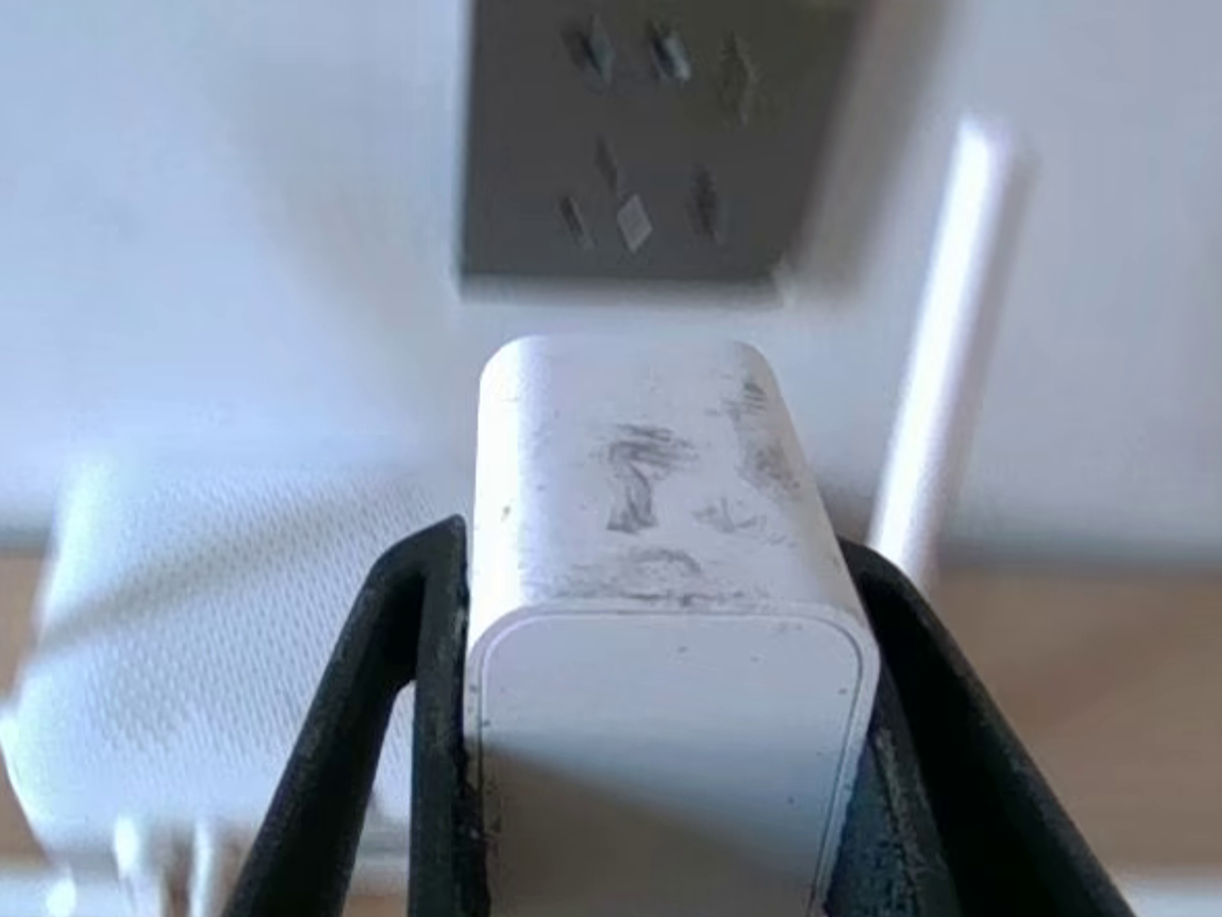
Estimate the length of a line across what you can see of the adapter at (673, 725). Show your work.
Real size ≈ 2.9 cm
Edge pixels: (467, 723), (866, 728)
Size in the image = √((866 − 467)² + (728 − 723)²) = 399 px
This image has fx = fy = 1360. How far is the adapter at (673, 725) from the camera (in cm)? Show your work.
Depth = focal length × real size ÷ size in the image = 1360 × 2.9 ÷ 399 = 9.9 cm
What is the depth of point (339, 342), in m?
0.365
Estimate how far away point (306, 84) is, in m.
0.310
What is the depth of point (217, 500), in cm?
37.8
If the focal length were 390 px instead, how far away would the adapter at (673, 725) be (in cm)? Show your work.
Depth = focal length × real size ÷ size in the image = 390 × 2.9 ÷ 399 = 2.8 cm
